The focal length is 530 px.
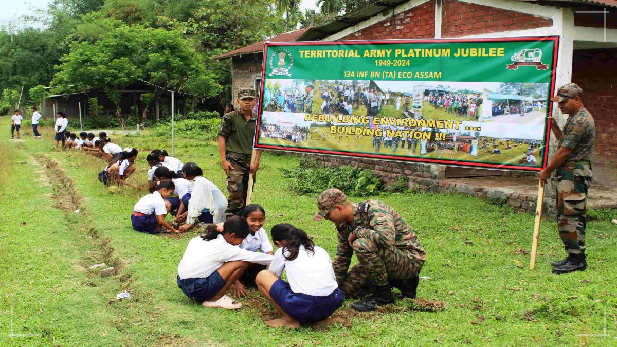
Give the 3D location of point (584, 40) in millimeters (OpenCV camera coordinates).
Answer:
(4103, -1973, 7945)

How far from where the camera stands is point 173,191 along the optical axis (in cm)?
803

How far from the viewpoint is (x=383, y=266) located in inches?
177

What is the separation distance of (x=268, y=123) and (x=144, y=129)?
22824 millimetres

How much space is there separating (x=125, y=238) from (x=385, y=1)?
624 centimetres

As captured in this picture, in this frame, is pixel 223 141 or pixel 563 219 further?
pixel 223 141

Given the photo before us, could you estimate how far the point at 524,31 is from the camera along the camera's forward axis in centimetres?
821

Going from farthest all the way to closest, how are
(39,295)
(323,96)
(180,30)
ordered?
(180,30)
(323,96)
(39,295)

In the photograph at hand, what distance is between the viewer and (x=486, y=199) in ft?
29.2

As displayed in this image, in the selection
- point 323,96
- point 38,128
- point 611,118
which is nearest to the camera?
point 323,96

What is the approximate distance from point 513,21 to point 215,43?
91.9 feet

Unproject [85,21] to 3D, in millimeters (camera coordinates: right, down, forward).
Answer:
(-15959, -10897, 38250)

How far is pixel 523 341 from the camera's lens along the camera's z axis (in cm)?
386

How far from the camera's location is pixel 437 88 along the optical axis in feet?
20.2

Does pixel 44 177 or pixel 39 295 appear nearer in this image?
pixel 39 295

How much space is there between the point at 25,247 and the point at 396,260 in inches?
191

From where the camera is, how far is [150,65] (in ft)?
93.0

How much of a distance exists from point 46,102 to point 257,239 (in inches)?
1241

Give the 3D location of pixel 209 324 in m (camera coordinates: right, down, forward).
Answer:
(-0.82, 1.25, 4.43)

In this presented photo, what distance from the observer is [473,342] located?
390cm

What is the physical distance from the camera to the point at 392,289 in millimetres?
5223

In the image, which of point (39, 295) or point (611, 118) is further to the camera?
point (611, 118)

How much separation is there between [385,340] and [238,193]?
3332 mm
